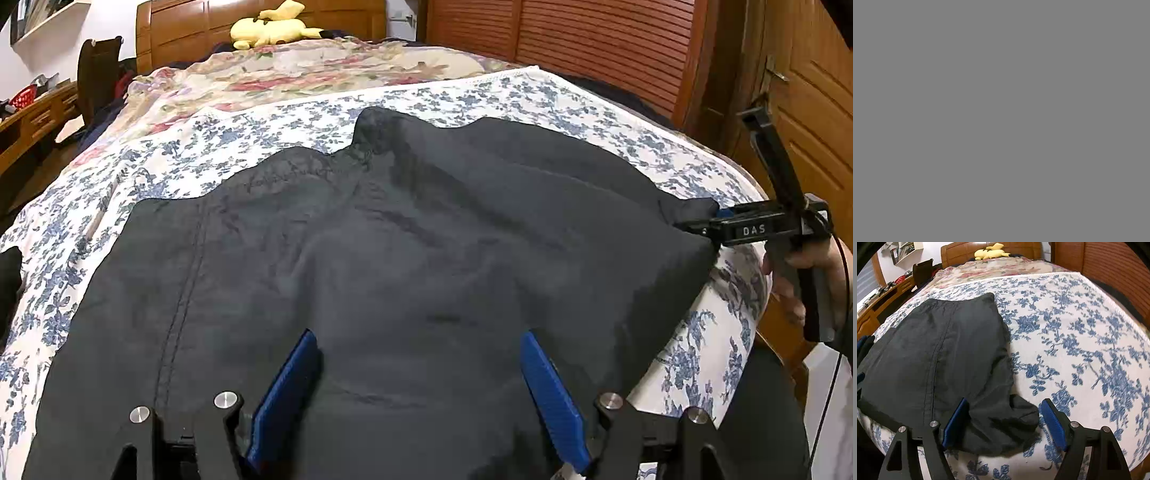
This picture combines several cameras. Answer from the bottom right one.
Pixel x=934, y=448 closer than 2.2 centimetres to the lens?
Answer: Nope
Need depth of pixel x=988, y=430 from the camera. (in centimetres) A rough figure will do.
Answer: 9 centimetres
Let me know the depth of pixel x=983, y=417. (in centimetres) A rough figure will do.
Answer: 9 centimetres
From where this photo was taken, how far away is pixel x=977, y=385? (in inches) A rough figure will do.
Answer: 5 inches
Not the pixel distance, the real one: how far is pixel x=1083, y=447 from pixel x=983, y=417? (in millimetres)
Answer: 79 millimetres
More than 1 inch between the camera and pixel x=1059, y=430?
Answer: Yep
